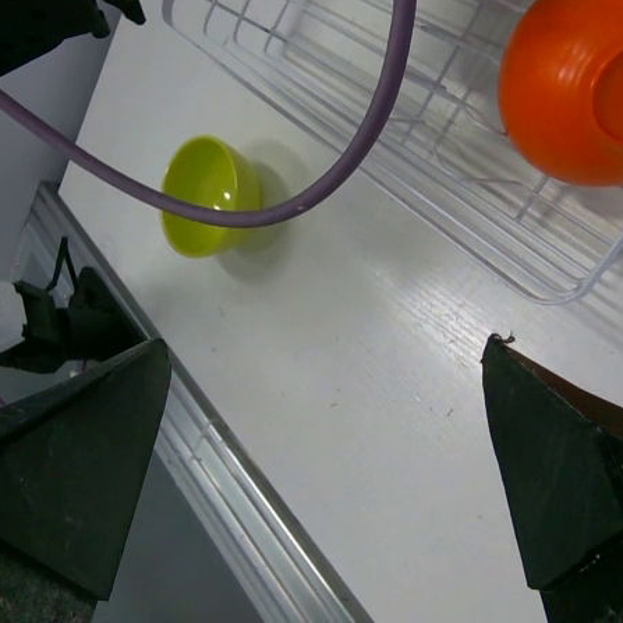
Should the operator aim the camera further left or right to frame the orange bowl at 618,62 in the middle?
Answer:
right
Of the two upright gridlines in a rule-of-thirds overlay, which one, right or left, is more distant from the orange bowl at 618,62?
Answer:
left
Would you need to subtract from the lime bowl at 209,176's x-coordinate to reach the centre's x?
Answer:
no
